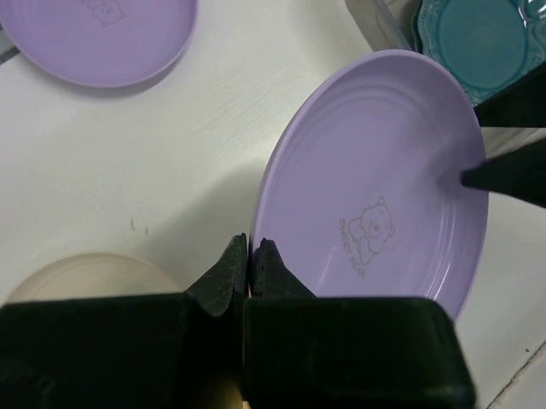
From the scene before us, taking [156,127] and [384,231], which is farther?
[156,127]

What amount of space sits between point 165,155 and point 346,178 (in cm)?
25.6

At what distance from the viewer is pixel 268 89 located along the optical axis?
0.403m

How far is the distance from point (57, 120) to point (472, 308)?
1.828 ft

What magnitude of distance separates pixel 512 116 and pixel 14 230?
468mm

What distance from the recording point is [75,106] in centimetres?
36.1

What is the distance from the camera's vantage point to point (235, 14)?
399mm

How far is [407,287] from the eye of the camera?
219mm

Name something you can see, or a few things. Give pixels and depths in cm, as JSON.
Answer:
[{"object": "dark teal scalloped plate", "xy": [474, 39], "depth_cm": 43.3}]

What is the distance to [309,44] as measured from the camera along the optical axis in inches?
16.32

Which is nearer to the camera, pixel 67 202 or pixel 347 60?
pixel 67 202

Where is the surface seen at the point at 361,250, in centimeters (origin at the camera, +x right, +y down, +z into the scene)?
(5.1, 2.7, 19.9)

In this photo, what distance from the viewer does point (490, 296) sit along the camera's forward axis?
45.1cm

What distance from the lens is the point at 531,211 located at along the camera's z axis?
469 mm

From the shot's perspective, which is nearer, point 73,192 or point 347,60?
point 73,192

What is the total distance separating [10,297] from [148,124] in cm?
22.6

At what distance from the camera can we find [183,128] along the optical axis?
382 mm

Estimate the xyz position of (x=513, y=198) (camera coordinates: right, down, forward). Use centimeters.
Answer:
(33.1, -0.8, 46.3)
